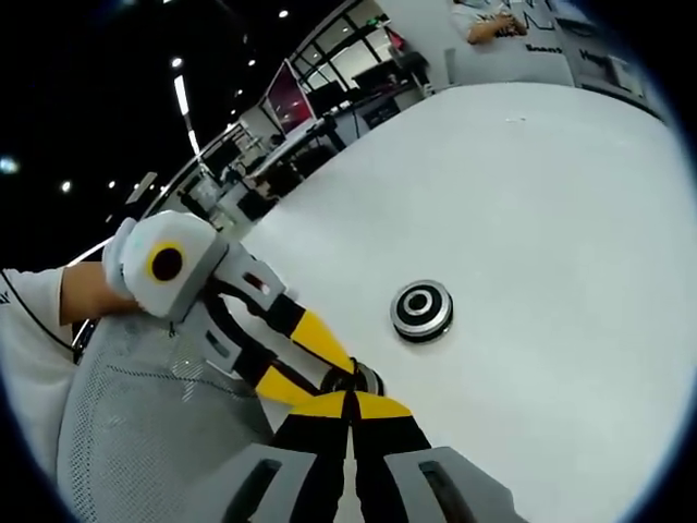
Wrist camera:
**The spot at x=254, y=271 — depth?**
15.2 cm or so.

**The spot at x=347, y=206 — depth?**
33.0 cm or so.

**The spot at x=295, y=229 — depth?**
37.9 cm or so.

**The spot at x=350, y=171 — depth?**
43.0 cm or so.

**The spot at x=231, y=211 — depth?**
284.8 cm or so.

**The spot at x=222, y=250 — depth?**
14.9 cm or so.

